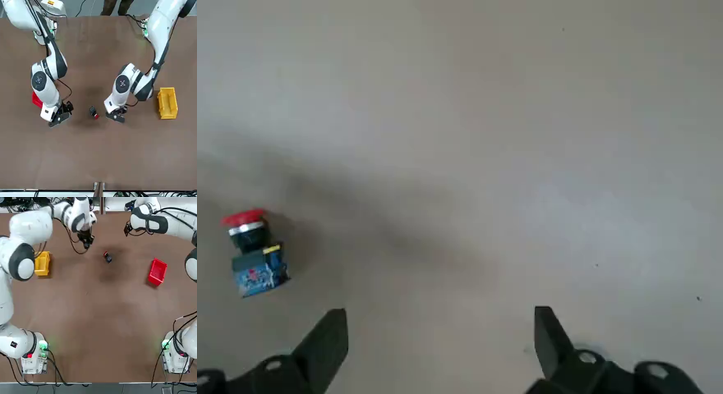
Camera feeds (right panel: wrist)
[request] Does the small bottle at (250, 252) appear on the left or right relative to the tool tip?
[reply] left
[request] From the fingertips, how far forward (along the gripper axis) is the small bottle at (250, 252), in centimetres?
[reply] 14
